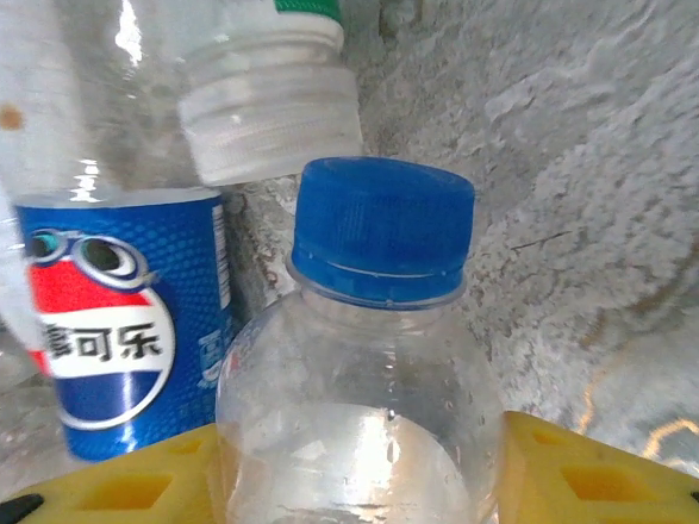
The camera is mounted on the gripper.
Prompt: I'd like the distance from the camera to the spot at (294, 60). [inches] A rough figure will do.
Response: 4 inches, roughly.

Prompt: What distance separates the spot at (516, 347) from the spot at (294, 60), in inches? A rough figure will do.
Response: It comes to 3 inches.

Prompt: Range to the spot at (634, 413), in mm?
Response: Roughly 107 millimeters from the viewpoint.

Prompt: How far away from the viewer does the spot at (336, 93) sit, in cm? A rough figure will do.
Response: 10 centimeters from the camera.

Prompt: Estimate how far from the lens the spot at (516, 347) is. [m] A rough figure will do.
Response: Depth: 0.12 meters.

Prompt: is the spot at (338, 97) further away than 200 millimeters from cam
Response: nope

